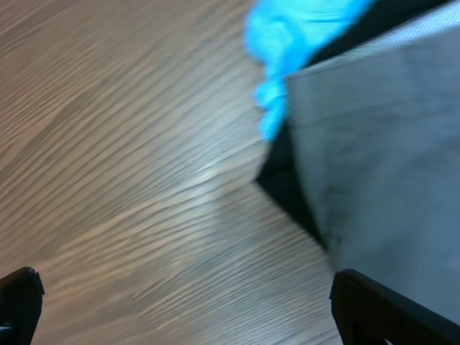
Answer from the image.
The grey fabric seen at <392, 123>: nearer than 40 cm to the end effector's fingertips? yes
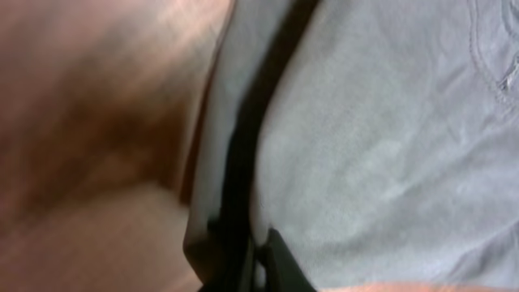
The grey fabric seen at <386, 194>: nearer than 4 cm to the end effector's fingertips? no
